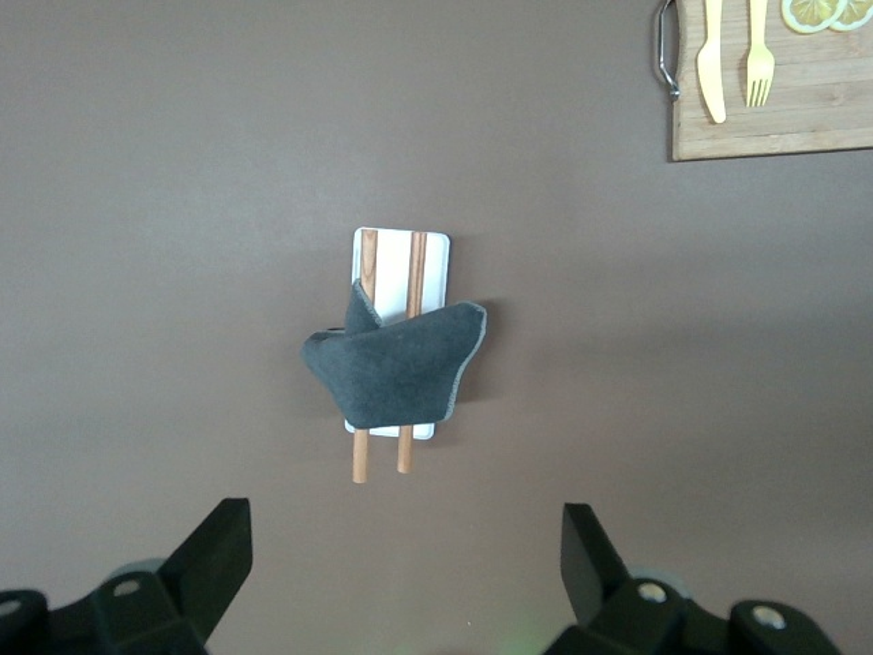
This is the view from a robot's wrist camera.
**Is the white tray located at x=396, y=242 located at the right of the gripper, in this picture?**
No

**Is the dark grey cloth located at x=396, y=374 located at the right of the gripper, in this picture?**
No

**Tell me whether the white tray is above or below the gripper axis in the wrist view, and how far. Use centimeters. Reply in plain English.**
12.3 centimeters up in the tool frame.

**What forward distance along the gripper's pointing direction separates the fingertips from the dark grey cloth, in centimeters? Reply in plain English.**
That'd be 31.5 centimeters.

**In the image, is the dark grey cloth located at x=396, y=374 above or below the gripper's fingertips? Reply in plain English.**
In the image, the dark grey cloth located at x=396, y=374 is above the gripper's fingertips.

